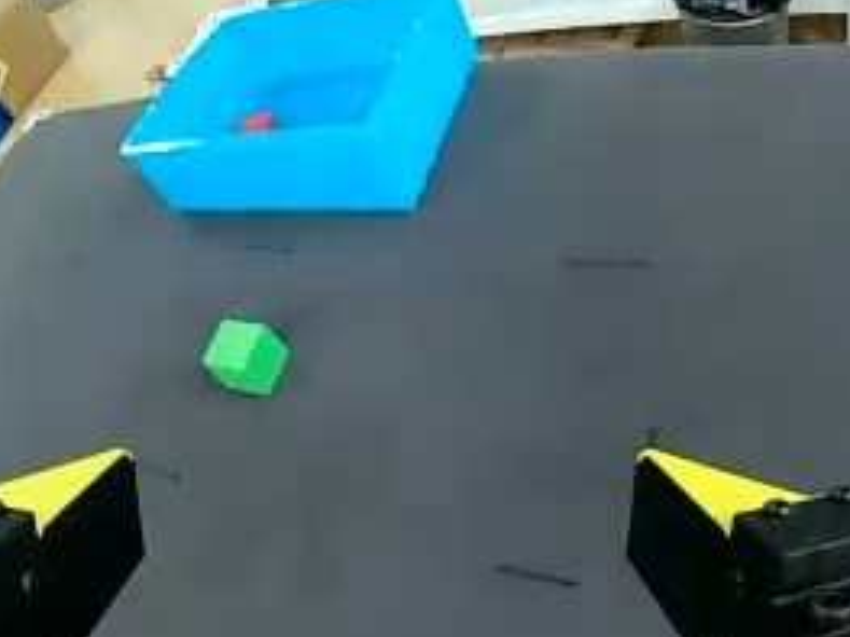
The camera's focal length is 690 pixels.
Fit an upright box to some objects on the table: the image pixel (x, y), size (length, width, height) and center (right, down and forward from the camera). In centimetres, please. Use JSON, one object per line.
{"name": "green cube", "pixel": [244, 357], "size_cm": [3.5, 3.5, 2.8], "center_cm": [-9.5, 2.6, 36.8]}

